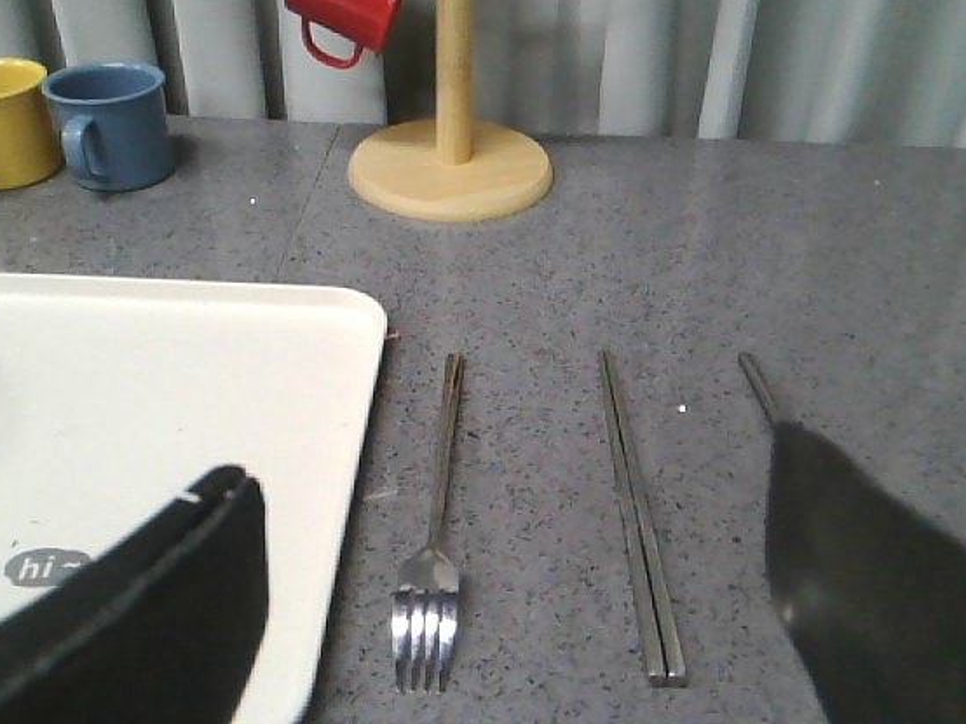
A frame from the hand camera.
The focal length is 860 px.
**Question:** How far ahead of your fingertips is the thin shiny metal utensil at pixel (663,662), counting only the way the gripper faces? In cm, please.
**Answer:** About 14.8 centimeters

**Question:** In order to align with the thin shiny metal utensil at pixel (663,662), should the arm translate left or right?
**Answer:** Right

**Question:** By how much, and which way, is the tray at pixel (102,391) off to the side of the gripper? In cm, please.
**Answer:** Left 20.0 centimeters

